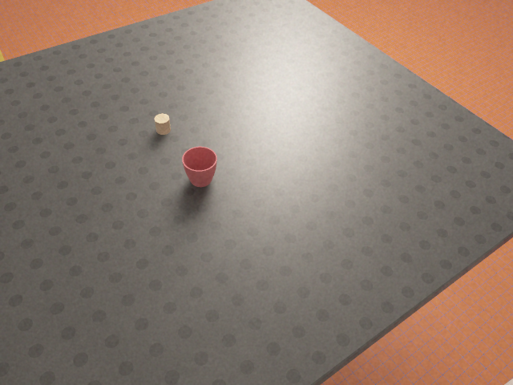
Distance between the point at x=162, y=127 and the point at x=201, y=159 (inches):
4.2 inches
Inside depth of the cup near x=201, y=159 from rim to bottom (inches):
1.6 inches
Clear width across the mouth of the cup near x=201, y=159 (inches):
1.9 inches
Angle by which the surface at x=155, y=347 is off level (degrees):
0°
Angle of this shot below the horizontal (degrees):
50°
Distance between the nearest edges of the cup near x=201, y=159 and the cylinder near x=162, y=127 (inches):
3.8 inches
